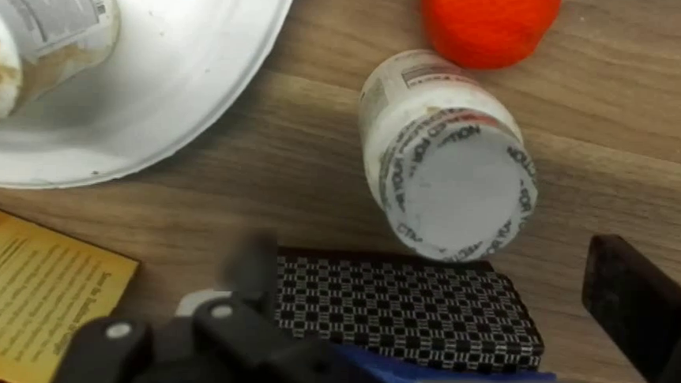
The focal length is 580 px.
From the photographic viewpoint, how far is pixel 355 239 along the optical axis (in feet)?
0.818

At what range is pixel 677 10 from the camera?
0.212 meters

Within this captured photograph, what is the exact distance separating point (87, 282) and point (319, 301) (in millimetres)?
93

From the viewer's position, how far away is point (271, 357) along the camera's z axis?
95mm

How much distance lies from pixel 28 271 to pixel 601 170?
0.228 meters

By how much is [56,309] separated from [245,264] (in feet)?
0.360

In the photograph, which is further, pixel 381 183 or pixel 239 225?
pixel 239 225

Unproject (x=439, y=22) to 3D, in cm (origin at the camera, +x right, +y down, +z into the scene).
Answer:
(3.0, -5.1, 17.4)

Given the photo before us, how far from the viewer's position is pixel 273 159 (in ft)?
0.765

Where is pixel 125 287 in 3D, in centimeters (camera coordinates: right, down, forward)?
(-8.7, 3.9, 23.4)

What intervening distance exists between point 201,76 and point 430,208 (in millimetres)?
101

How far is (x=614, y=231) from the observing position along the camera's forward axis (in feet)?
0.819

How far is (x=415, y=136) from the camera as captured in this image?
0.457ft

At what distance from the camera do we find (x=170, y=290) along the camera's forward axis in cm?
25.8

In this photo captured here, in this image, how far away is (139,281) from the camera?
0.841 feet

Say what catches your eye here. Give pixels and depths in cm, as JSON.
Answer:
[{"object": "white bottle", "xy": [448, 163], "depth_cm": 13.8}, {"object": "patterned box", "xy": [400, 309], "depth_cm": 21.0}, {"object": "capped bottle", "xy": [44, 18], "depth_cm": 15.4}, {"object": "plate", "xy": [195, 44], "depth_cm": 20.4}]

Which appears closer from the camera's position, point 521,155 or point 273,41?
point 521,155

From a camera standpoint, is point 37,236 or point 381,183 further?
point 37,236
